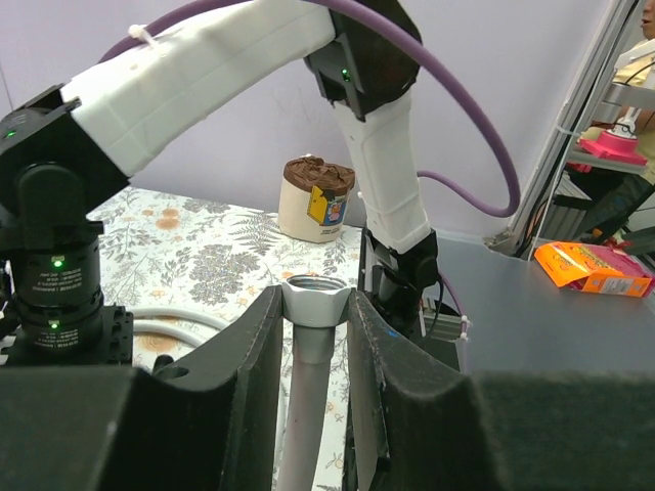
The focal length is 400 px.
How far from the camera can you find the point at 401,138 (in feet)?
1.26

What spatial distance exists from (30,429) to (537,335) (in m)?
0.67

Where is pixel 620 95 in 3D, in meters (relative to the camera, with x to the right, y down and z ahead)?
(0.478, -0.244, 0.629)

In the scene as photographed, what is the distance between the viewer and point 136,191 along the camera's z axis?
2.600 feet

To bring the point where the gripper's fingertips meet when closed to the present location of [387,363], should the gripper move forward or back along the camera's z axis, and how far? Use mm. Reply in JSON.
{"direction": "back", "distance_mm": 66}

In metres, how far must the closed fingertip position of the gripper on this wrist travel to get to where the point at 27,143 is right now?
0.20

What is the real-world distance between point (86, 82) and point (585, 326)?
0.72m

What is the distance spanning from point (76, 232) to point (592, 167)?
4.987ft

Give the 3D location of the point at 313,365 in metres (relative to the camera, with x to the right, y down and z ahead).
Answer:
(-0.002, 0.042, 0.145)

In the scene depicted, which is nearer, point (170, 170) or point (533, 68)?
point (533, 68)

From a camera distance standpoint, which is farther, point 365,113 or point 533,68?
point 533,68

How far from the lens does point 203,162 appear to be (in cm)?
80.4

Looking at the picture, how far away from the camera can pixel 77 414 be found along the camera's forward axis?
0.118ft

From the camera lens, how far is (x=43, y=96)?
0.839ft

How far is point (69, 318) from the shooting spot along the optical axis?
0.30 meters

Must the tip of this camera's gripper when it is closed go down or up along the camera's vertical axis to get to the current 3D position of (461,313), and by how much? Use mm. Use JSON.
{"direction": "down", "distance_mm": 78}

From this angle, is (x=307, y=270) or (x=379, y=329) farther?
(x=307, y=270)

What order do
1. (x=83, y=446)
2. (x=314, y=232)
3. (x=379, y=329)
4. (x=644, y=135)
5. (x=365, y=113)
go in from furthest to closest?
(x=644, y=135)
(x=314, y=232)
(x=365, y=113)
(x=379, y=329)
(x=83, y=446)

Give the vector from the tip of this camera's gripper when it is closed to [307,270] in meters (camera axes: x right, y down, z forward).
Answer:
(-0.018, 0.016, 0.498)

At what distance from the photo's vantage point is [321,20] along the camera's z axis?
28.2 centimetres

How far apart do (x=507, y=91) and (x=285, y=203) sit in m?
0.43

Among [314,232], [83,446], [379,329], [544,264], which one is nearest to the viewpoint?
[83,446]

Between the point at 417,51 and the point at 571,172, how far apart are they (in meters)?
1.34

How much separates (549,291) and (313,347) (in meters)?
0.69

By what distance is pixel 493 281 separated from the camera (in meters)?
0.70

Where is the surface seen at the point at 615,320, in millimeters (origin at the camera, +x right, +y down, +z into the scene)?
(487, 117, 651)

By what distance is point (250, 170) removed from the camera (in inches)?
31.56
